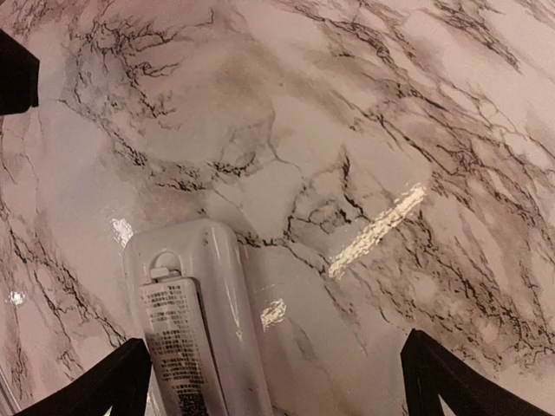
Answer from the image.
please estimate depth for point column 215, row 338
10 cm
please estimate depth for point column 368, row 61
14 cm
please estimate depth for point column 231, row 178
13 cm
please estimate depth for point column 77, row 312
13 cm
